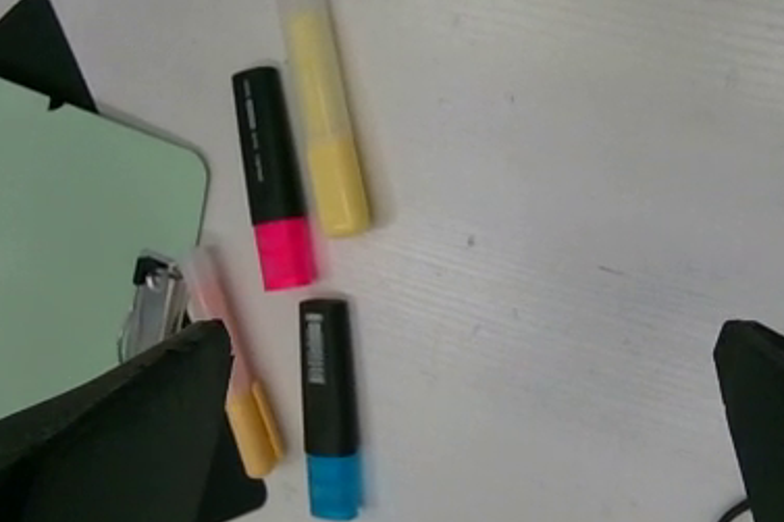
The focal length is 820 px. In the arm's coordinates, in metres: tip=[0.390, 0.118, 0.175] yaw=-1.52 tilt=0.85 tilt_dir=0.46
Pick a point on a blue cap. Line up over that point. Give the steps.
Blue cap: pixel (333, 473)
Going straight down, the gripper lands at: (673, 238)
Error right in the image ≈ -0.155 m
Error up in the image ≈ -0.115 m
Image right, in the arm's axes = (cos(yaw), sin(yaw)) = (cos(-1.52), sin(-1.52)) = (0.051, -0.999)
Image up, in the arm's axes = (-sin(yaw), cos(yaw)) = (0.999, 0.051)
Move = error right × image right + error up × image up = -0.155 × (0.051, -0.999) + (-0.115) × (0.999, 0.051) = (-0.123, 0.149) m
Target = tip + move = (0.390, 0.118) + (-0.123, 0.149) = (0.267, 0.267) m
Distance to move = √((-0.123)² + 0.149²) = 0.193 m
Lined up before the move (within 0.02 m)? 0.193 ≥ 0.02, so no
